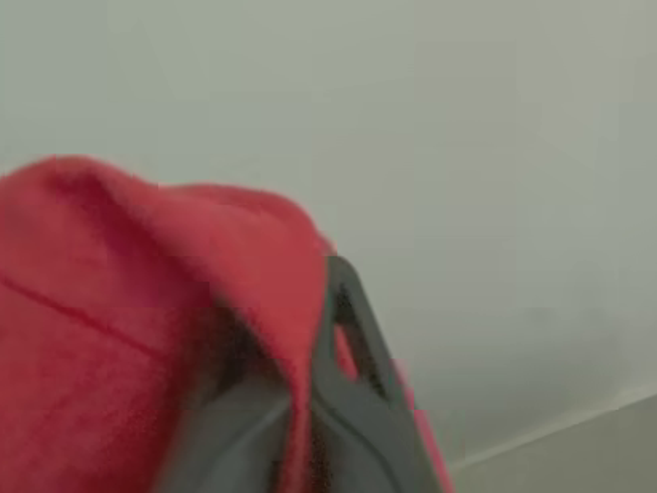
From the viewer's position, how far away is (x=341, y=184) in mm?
573

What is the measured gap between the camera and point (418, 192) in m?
0.624

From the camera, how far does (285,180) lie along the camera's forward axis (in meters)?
0.539

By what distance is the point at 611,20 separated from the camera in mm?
651

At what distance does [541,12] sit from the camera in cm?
60.1

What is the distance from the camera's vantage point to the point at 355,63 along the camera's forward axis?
1.729ft

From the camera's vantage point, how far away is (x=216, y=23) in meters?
0.456

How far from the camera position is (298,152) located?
0.536m
